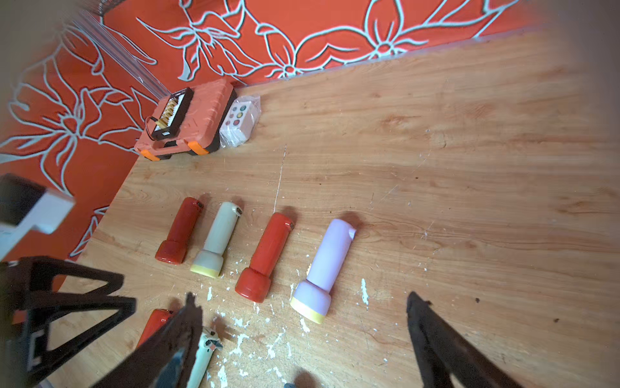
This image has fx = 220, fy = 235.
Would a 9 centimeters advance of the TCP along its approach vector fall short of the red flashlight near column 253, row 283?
yes
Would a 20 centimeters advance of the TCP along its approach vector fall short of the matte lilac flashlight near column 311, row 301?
no
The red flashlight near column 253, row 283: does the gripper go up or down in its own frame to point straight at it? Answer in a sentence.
It's down.
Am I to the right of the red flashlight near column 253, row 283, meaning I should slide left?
yes
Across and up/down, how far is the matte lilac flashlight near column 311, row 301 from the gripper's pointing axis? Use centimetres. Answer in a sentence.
Go 0.8 centimeters right and 14.0 centimeters down.
